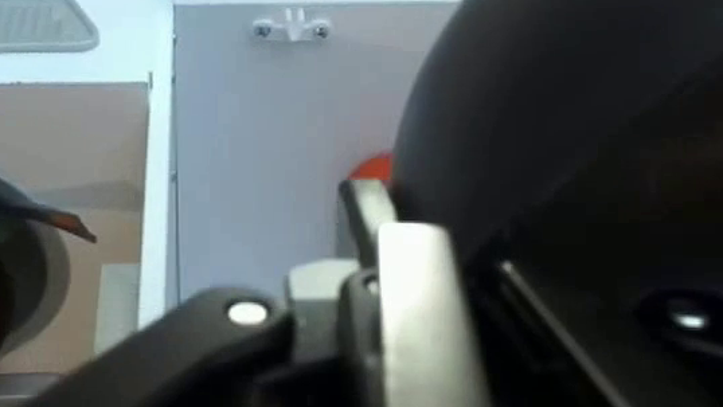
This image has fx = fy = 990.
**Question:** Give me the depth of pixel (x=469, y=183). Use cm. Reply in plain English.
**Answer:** 13.5 cm from the camera.

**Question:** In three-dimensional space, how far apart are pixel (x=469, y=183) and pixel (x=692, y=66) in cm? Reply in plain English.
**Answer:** Best guess: 3.3 cm.

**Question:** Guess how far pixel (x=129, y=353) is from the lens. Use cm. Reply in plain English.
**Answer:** It's about 10.6 cm away.

